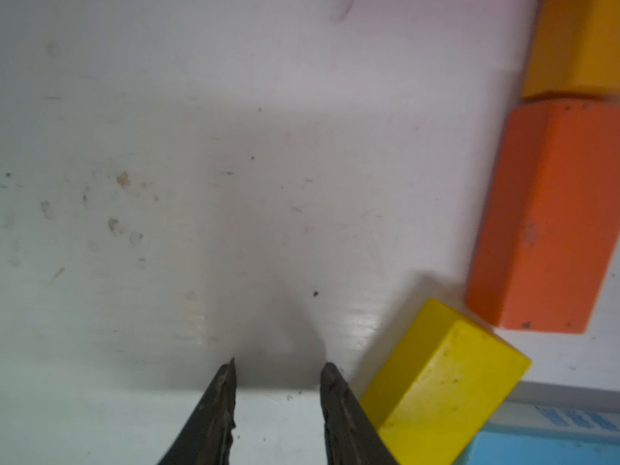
in-hand camera vertical offset from the gripper axis to the yellow block near x=450, y=373: up by 0.013 metres
lateral and vertical TCP move to the orange block near x=574, y=147: right by 0.075 metres; up by 0.075 metres
lateral correction for the yellow block near x=450, y=373: right by 0.054 metres
forward distance from the fingertips along the gripper's pointing direction to the orange block near x=574, y=147: 0.006 metres
